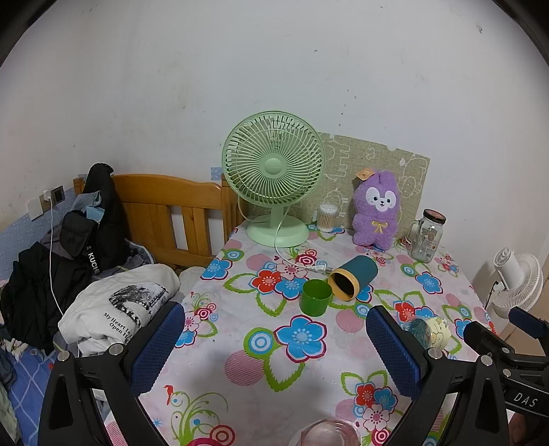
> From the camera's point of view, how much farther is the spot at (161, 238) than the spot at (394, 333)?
72.7 cm
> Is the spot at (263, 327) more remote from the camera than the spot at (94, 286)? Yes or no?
no
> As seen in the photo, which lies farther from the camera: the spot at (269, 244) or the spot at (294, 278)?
the spot at (269, 244)
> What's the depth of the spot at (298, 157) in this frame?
41.8 cm
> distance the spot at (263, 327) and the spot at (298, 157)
31.9 cm
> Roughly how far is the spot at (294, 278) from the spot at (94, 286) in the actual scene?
57.0 cm
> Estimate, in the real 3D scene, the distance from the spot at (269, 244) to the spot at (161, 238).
51.2 cm
